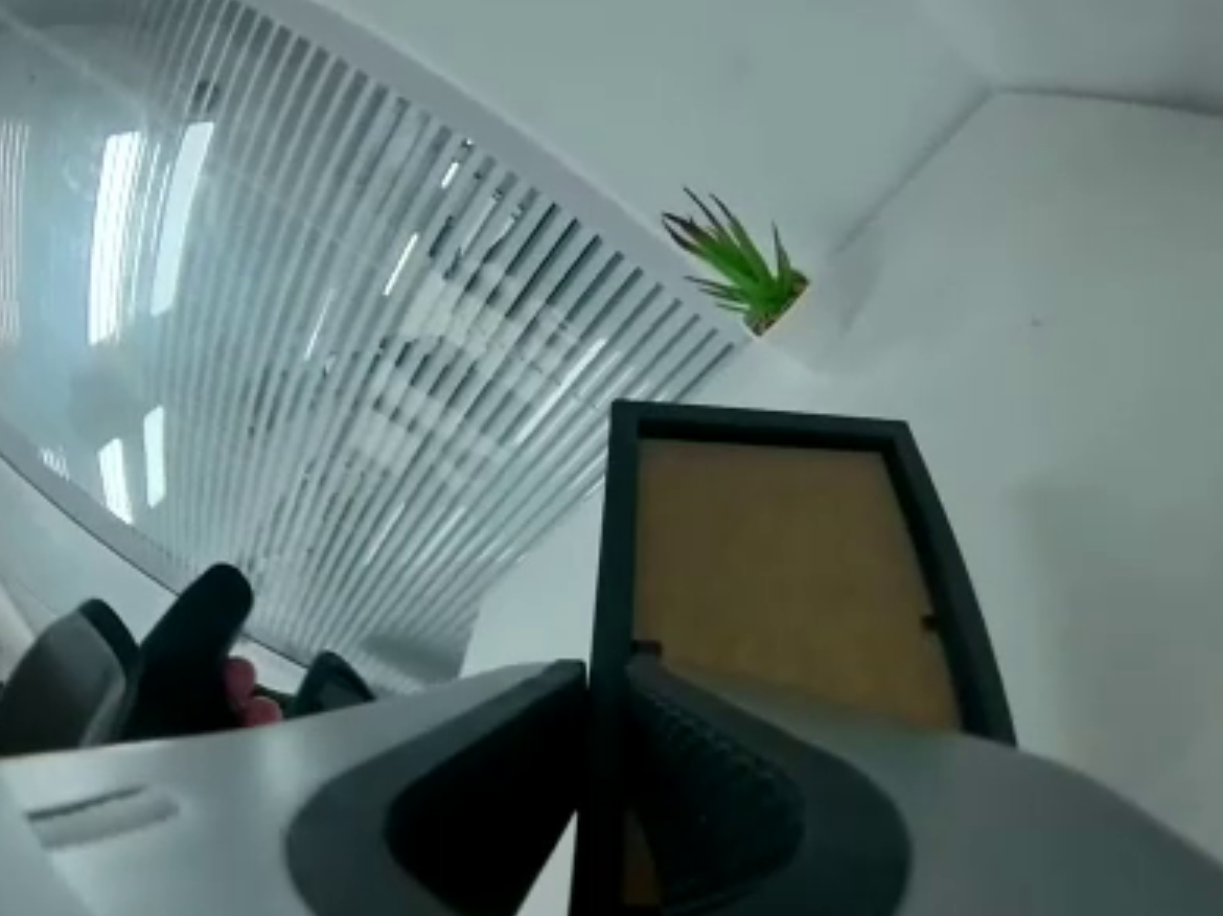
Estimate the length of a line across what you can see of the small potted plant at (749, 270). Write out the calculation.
Real span ≈ 9.2 cm
Endpoints: (687, 214), (792, 308)
Span in pixels = √((792 − 687)² + (308 − 214)²) = 141 px
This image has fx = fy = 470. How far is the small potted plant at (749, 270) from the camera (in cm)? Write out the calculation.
Depth = focal length × real span / span in pixels = 470 × 9.2 / 141 = 30.7 cm
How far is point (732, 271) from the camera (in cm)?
29.4
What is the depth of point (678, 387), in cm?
47.8
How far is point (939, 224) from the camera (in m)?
0.274
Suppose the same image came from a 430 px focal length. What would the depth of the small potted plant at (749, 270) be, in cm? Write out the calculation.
Depth = focal length × real span / span in pixels = 430 × 9.2 / 141 = 28.1 cm
